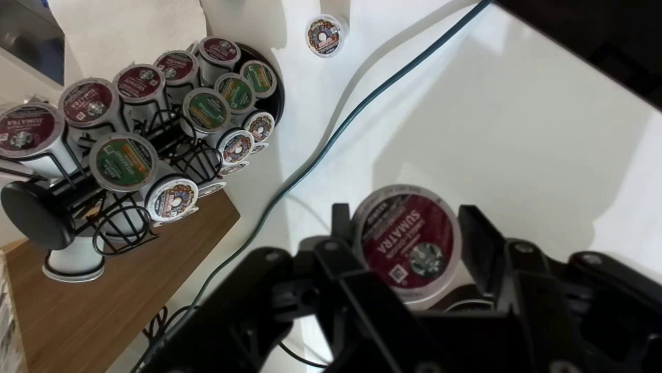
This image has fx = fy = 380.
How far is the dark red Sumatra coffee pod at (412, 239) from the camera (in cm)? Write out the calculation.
Physical span ~ 4.4 cm
Endpoints: (369, 196), (451, 278)
Span in pixels = sqrt((451 - 369)**2 + (278 - 196)**2) = 116 px
Depth = focal length * physical span / span in pixels = 380 * 4.4 / 116 = 14.4 cm
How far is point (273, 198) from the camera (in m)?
0.647
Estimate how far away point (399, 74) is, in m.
0.477
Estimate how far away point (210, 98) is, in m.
0.399
